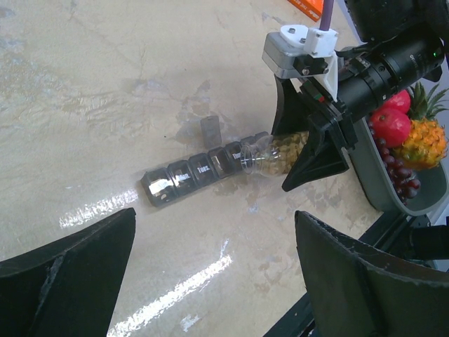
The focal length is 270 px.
tool tip to the organiser strip at [186, 176], distance please
[centimeters] Number only.
Answer:
17.2
